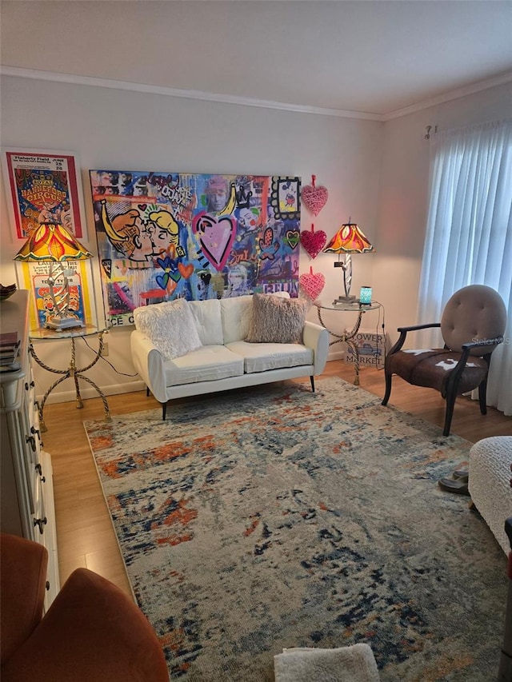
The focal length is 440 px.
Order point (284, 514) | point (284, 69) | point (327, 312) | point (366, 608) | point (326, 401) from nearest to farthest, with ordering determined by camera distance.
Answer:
point (366, 608) < point (284, 514) < point (284, 69) < point (326, 401) < point (327, 312)

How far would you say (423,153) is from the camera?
425cm

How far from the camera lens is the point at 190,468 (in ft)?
9.11

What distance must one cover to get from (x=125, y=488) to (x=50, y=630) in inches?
58.2

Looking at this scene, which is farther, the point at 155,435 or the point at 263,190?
the point at 263,190

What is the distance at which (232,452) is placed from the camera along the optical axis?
2.97 meters

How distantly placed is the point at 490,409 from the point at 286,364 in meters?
1.76

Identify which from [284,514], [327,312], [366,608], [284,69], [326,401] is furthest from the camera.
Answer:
[327,312]

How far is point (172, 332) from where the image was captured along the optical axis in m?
3.59

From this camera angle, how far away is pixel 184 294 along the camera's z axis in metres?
4.09

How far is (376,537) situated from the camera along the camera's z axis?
7.07 ft

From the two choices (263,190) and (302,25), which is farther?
(263,190)

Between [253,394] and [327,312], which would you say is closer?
[253,394]

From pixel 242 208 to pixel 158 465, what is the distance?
2525 millimetres

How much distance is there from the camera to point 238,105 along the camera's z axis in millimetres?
3986

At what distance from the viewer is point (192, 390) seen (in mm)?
3504

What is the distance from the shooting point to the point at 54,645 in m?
1.08

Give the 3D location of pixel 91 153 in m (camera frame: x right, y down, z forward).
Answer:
(-1.33, -1.52, 3.55)

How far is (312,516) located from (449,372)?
62.0 inches

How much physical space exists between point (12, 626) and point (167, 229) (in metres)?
3.29

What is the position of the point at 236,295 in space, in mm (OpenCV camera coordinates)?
(-193, -449, 4320)

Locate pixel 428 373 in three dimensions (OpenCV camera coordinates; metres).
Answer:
(1.29, 0.24, 3.27)

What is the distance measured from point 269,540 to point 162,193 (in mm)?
2938
